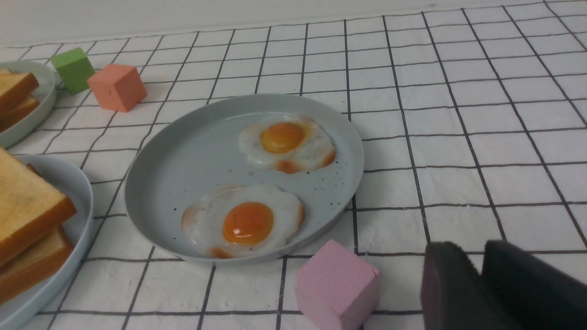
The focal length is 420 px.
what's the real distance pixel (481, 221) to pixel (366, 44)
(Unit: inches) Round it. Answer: 11 inches
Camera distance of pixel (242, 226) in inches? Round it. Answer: 11 inches
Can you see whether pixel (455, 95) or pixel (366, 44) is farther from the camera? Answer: Pixel (366, 44)
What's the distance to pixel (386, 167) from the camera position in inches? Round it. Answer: 13 inches
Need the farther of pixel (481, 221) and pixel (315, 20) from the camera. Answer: Pixel (315, 20)
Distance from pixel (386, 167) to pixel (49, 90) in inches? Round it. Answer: 15 inches
